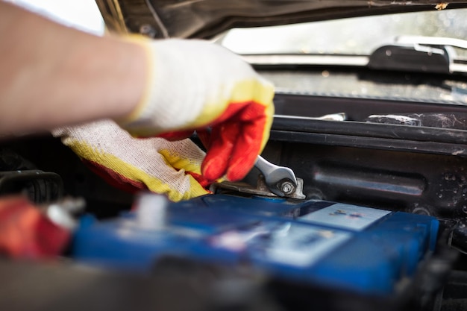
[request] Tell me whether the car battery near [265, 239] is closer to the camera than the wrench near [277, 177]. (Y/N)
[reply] Y.
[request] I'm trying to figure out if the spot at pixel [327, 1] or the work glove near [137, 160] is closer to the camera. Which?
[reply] The work glove near [137, 160].
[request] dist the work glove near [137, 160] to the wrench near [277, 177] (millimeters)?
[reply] 125 mm.
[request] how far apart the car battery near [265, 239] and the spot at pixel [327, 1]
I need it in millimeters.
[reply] 463 mm.
